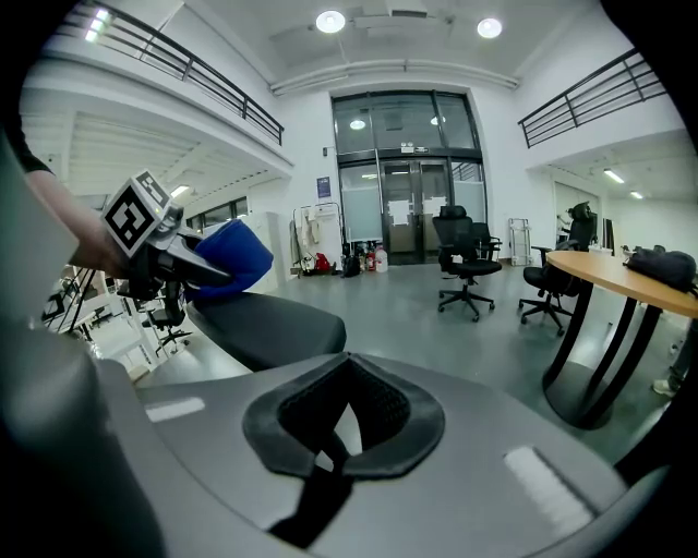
The z-distance from the camera to pixel [369, 316] is 1.7m.
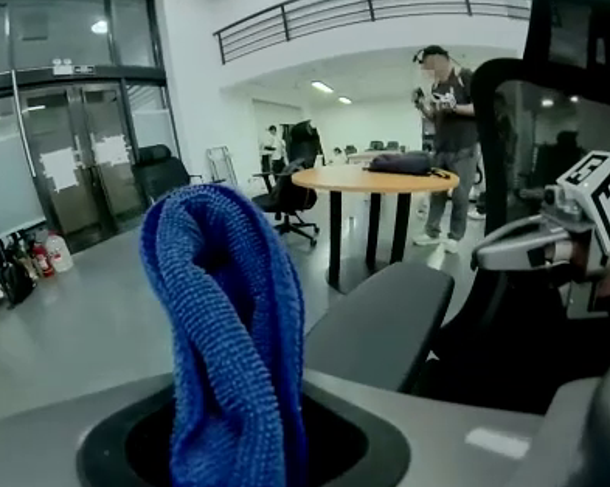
The z-distance from the camera to pixel [93, 297] is 1.4m.
